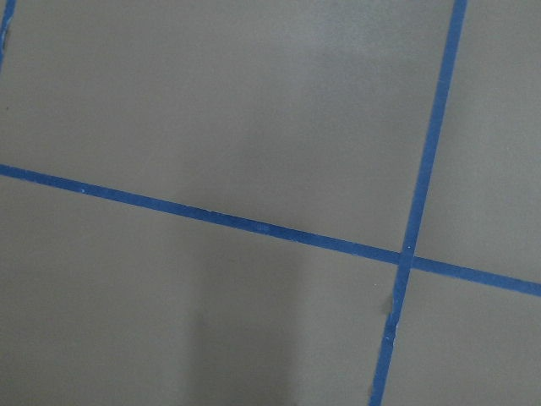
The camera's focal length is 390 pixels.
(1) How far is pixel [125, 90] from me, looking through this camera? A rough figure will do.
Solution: Somewhere near 14 in.
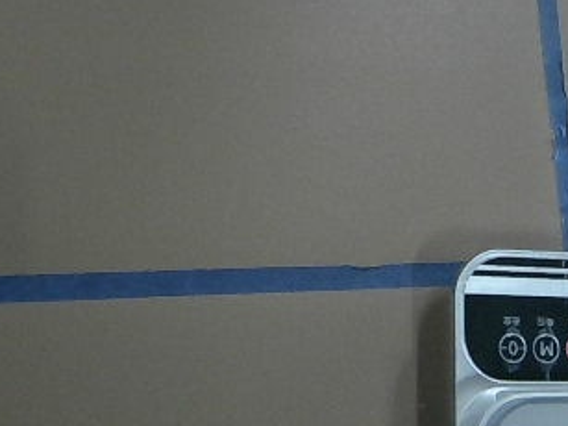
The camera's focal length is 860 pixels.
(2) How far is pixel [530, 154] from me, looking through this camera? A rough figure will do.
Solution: Somewhere near 15 in.
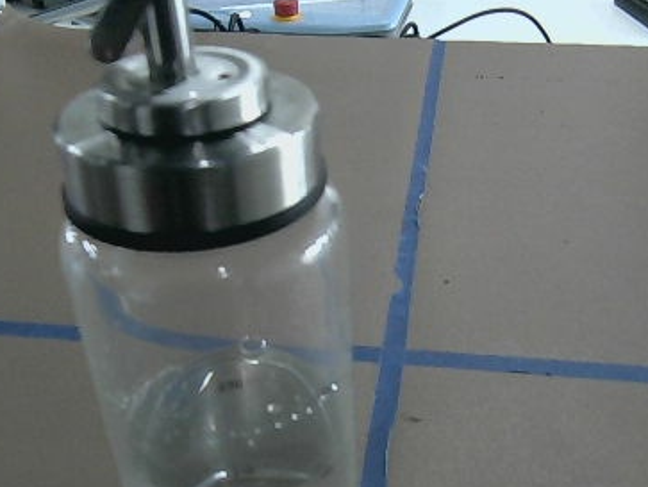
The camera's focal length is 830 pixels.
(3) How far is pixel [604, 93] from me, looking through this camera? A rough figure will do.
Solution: Somewhere near 23 in.
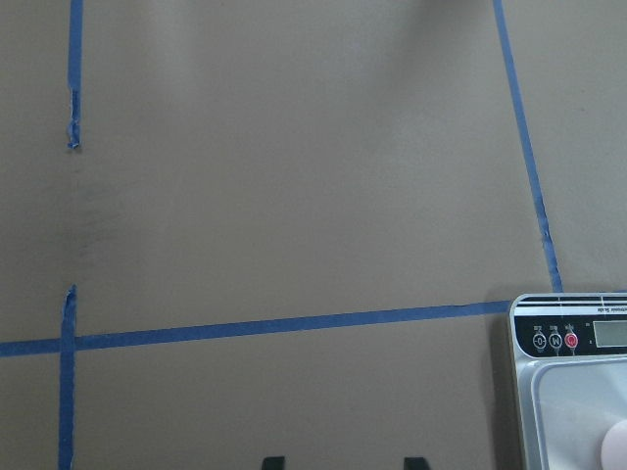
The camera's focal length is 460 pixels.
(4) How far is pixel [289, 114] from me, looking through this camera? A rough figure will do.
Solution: Somewhere near 16 in.
